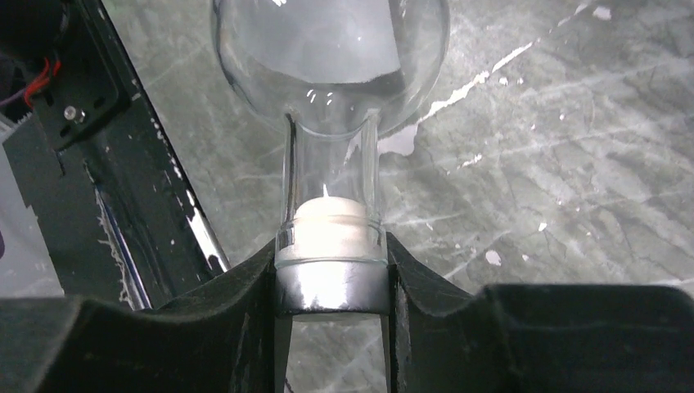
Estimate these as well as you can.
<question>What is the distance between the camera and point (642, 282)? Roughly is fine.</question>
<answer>17 centimetres</answer>
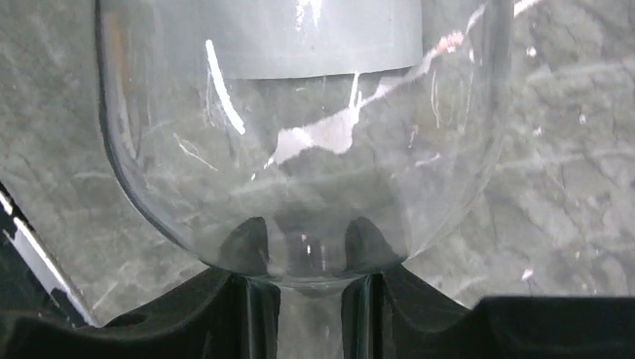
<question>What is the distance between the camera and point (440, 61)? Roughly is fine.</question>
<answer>14 centimetres</answer>
